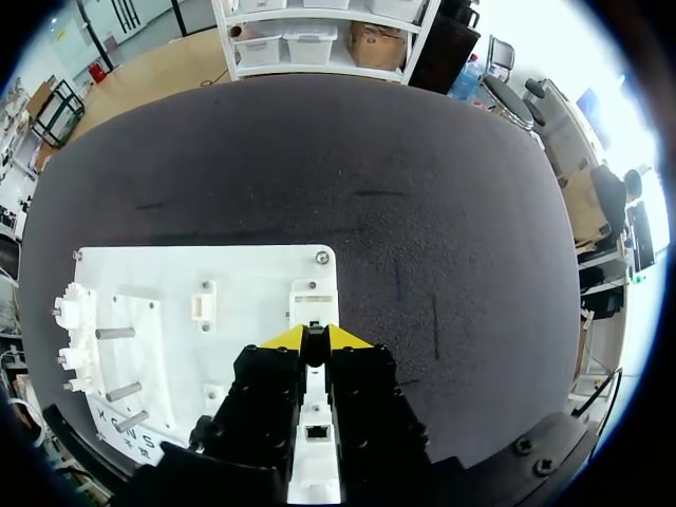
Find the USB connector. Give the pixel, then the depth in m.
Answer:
(315, 336), 0.098 m

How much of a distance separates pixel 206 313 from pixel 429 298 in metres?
0.167

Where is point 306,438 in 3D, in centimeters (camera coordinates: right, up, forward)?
(-1.3, -12.7, 10.7)

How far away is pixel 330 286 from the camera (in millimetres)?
150

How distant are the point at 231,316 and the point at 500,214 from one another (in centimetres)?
27.7

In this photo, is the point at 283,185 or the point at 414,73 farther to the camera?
the point at 414,73

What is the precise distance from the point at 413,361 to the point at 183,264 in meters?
0.195

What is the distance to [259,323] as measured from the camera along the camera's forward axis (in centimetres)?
14.2

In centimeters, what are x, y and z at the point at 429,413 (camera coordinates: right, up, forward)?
(9.0, -14.5, 13.8)

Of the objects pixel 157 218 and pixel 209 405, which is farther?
pixel 157 218

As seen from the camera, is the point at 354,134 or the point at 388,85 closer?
the point at 354,134

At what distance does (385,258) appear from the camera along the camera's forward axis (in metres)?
0.168

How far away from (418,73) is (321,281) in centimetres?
150.8

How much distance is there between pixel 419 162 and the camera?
19.5 cm

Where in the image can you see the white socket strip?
(315, 435)

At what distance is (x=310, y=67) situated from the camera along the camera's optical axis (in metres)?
0.958

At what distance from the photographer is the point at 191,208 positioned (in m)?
0.166

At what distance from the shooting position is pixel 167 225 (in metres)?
0.160

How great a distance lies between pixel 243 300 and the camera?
0.145m
